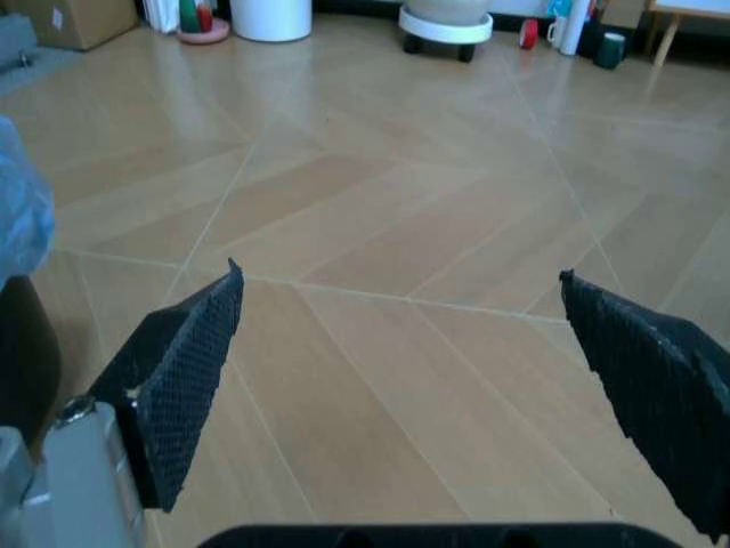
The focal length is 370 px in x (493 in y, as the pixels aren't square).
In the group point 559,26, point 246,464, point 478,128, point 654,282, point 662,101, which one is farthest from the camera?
point 559,26

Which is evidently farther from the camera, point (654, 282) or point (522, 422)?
point (654, 282)

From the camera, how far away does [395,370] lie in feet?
1.84

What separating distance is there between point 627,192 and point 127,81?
152.3 centimetres

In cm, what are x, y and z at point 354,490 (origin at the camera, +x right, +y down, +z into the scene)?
(-0.9, 19.7, 45.2)

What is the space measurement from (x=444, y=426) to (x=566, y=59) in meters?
1.62

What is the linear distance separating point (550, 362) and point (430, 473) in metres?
0.26

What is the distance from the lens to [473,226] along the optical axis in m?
0.80

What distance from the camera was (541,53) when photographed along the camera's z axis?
1.67m

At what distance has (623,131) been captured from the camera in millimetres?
1163

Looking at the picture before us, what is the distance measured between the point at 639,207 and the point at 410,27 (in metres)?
1.00

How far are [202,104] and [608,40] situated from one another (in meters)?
1.61

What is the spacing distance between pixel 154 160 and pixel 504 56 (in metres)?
1.43

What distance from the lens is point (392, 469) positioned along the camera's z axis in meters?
0.47

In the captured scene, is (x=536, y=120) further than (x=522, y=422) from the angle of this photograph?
Yes

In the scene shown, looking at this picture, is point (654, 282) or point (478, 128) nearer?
point (654, 282)

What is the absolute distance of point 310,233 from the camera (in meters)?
0.76

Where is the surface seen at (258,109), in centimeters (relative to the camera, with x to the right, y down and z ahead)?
(-31.4, -38.2, 112.3)

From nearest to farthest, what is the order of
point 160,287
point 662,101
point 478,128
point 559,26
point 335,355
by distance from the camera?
point 335,355 → point 160,287 → point 478,128 → point 662,101 → point 559,26

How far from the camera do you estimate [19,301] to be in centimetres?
40.3

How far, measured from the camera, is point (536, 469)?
1.579ft

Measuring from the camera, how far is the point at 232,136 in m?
1.00

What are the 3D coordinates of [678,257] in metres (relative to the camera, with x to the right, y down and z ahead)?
(0.676, -0.030, 0.777)
